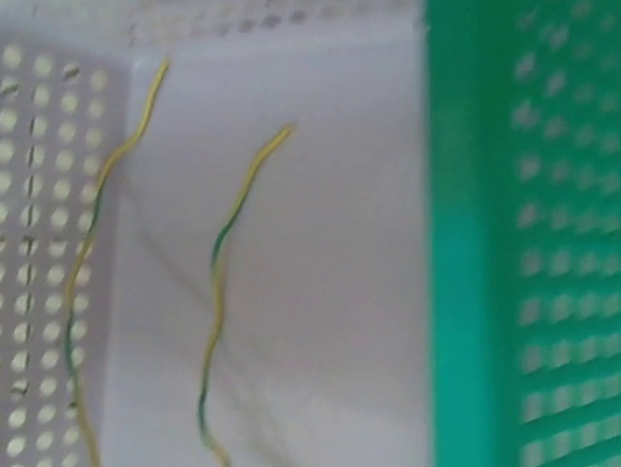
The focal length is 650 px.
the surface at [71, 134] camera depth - 34.0 cm.
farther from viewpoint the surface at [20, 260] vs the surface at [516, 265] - The surface at [20, 260].
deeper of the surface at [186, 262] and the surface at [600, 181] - The surface at [186, 262].
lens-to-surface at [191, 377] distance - 32.1 cm.
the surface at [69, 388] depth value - 34.4 cm.
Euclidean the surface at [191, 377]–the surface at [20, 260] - 10.2 cm.
